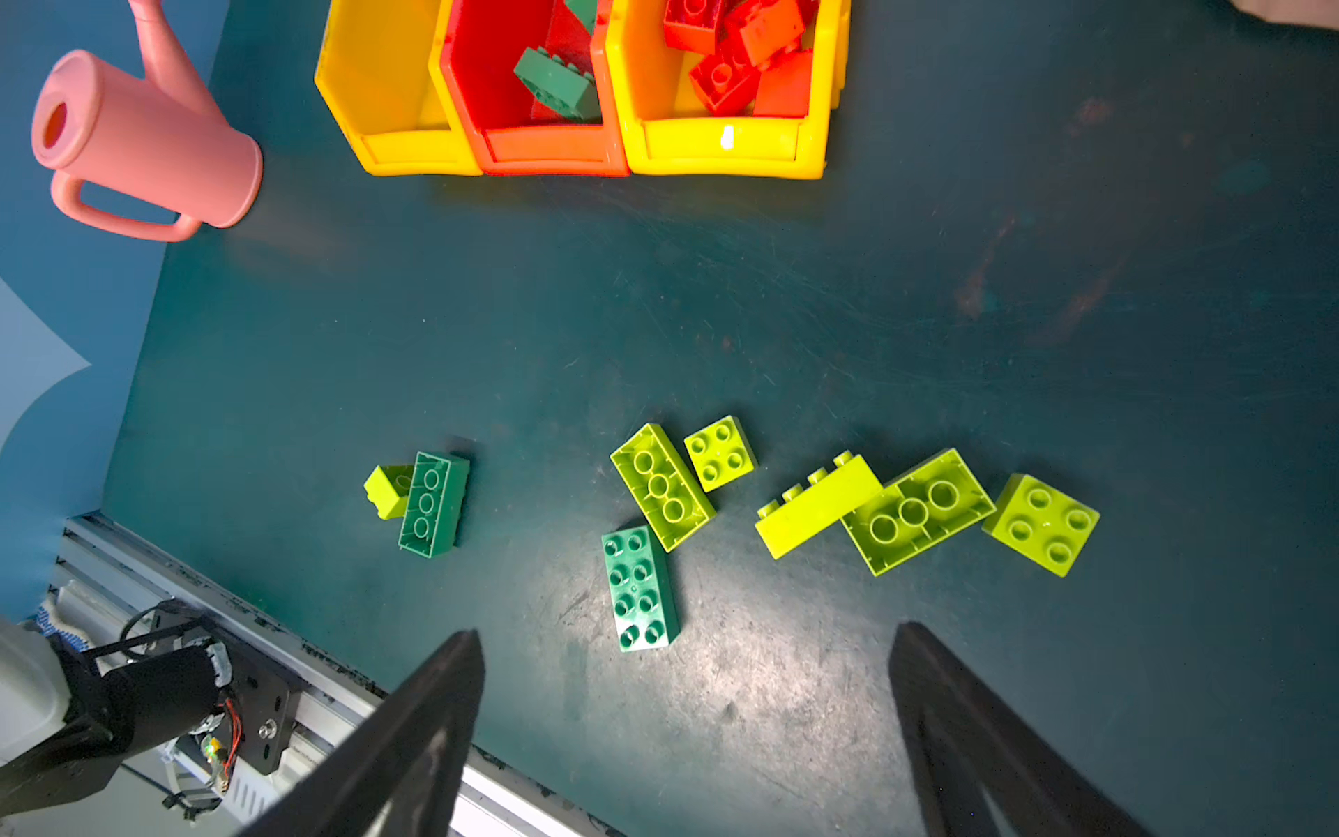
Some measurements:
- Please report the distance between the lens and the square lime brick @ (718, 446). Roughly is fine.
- 27cm.
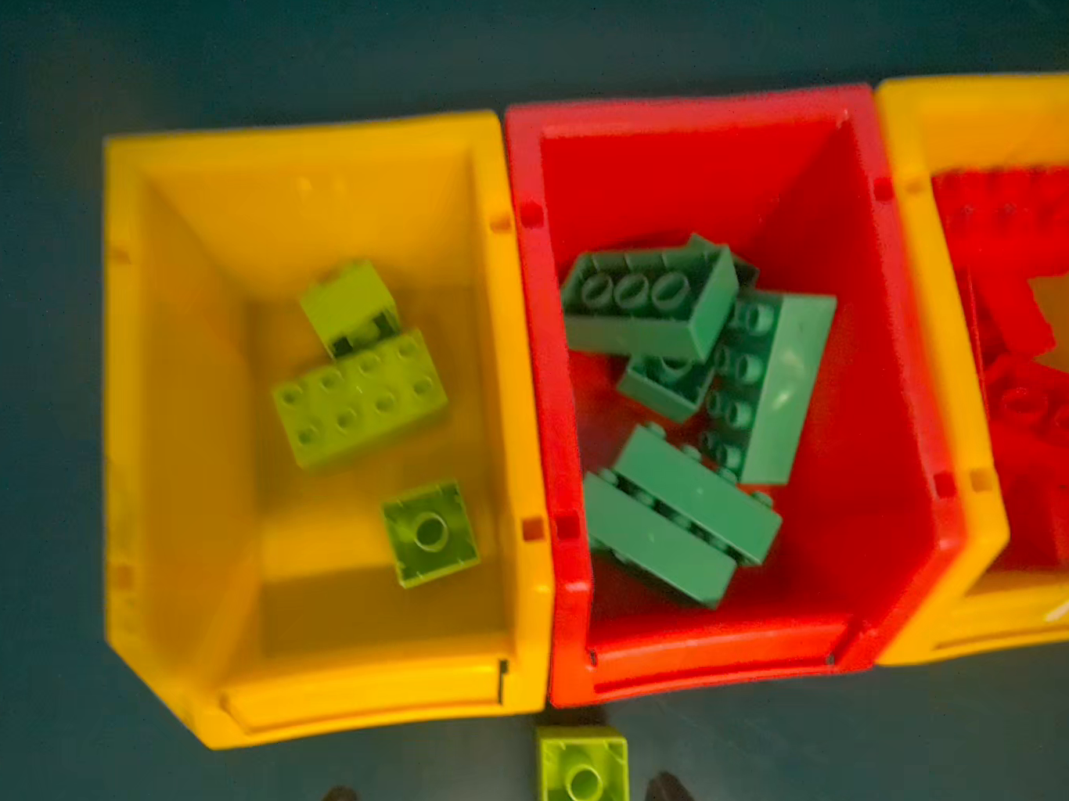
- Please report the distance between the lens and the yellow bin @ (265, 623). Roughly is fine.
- 21cm.
